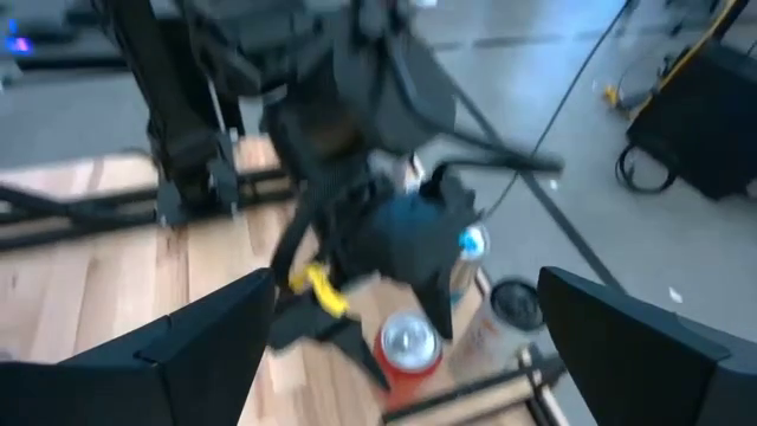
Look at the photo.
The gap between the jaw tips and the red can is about 10.2 in.
